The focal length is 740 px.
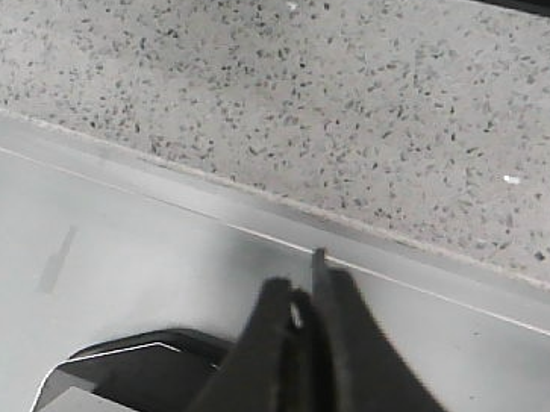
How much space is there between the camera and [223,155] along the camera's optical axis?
0.26 metres

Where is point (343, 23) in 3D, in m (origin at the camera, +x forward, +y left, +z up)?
(0.254, -0.024, 0.063)

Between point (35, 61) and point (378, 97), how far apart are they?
0.13m

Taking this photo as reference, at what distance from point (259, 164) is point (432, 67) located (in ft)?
0.22

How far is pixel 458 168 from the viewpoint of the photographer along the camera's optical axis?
238 millimetres

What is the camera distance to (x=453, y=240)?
0.769 feet

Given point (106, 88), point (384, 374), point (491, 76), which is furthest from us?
point (106, 88)

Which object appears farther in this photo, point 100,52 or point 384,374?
point 100,52

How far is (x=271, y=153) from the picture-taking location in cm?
25.1

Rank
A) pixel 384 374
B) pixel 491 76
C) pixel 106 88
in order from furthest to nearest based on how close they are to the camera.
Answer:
pixel 106 88
pixel 491 76
pixel 384 374

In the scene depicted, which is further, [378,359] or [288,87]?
[288,87]

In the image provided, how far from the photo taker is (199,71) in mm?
261

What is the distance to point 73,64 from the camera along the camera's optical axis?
0.27 metres

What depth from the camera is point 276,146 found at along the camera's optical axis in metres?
0.25

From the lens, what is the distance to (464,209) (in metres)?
0.23

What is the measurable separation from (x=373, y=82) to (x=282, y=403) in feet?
0.58

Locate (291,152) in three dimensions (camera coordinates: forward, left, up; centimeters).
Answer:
(25.0, -0.6, 1.8)

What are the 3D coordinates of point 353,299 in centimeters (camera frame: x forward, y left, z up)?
(10.1, -1.1, -1.2)

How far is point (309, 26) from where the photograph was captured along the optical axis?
25.6 cm

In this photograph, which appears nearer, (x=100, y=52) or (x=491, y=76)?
(x=491, y=76)

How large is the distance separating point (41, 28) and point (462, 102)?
157mm

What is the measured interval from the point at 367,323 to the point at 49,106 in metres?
0.20

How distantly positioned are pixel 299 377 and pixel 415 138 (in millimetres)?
157
